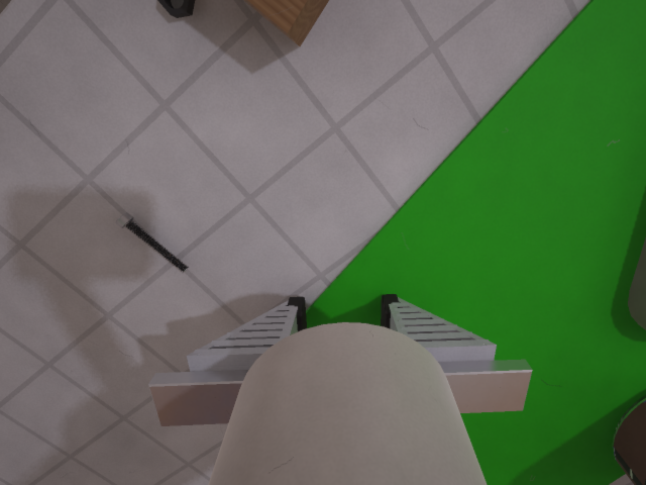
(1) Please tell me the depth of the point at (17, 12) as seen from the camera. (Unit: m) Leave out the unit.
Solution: 0.135
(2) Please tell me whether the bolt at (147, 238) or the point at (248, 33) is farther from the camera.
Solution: bolt at (147, 238)
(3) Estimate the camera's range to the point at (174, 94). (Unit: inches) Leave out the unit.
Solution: 5.5
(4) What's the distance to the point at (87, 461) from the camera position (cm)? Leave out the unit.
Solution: 21.8
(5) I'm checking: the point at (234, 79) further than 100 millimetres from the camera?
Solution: yes
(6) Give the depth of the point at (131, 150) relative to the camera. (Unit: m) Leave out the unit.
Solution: 0.149
